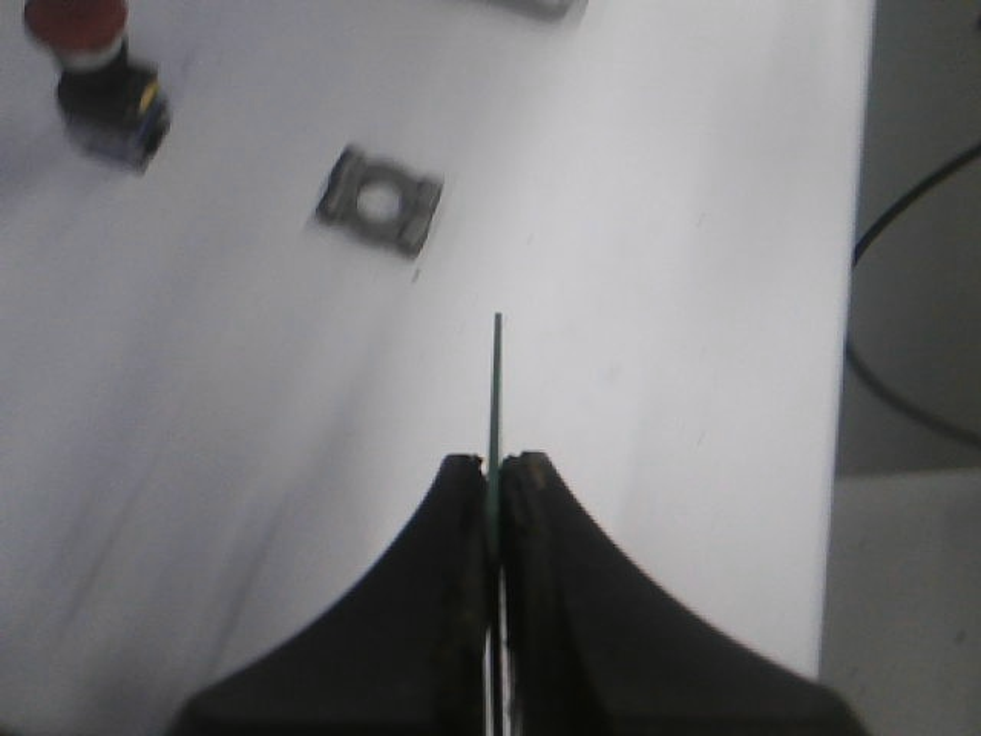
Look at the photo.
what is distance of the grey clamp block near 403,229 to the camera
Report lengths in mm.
About 361 mm.
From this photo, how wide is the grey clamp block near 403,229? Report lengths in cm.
Around 5.3 cm, I'd say.
